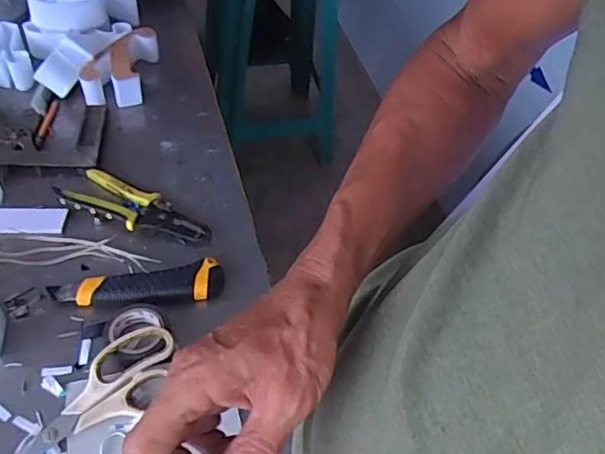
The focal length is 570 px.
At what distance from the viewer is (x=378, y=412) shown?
0.901 ft

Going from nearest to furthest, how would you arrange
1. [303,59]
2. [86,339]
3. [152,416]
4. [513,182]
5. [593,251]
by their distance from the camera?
[593,251] < [152,416] < [513,182] < [86,339] < [303,59]

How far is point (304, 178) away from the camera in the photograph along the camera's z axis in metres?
1.742

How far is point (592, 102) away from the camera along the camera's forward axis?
0.217 m

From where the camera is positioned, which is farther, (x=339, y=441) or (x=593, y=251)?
(x=339, y=441)

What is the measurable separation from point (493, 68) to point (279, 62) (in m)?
1.527

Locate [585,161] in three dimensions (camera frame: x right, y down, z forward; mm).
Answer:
(107, -25, 214)

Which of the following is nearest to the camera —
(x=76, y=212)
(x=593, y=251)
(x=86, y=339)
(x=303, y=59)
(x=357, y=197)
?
(x=593, y=251)

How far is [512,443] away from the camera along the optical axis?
0.762ft

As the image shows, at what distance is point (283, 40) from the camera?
1772 millimetres

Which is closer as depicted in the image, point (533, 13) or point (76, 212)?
point (533, 13)

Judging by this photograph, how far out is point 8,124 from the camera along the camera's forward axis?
67.9 centimetres

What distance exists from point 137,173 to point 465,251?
0.456m

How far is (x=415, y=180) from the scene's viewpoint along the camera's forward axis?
0.381 m

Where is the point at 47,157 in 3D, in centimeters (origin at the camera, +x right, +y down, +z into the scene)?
(-29.0, -7.9, 64.5)

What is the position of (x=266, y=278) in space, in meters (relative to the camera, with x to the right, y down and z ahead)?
(-0.038, 0.054, 0.595)

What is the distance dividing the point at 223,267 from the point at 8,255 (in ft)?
0.702

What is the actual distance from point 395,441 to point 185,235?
38.9cm

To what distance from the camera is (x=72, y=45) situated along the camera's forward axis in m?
0.710

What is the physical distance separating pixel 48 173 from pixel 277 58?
1284mm

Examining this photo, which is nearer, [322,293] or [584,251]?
[584,251]

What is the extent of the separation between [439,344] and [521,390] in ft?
0.142

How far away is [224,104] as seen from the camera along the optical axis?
1.650 meters
